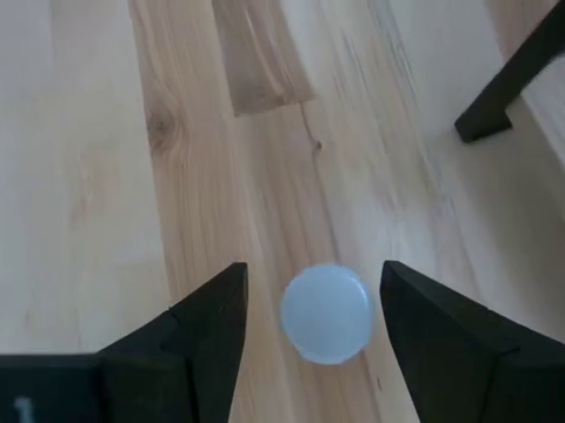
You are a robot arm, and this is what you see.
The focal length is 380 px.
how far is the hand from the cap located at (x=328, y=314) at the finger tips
The gap is 11 mm.
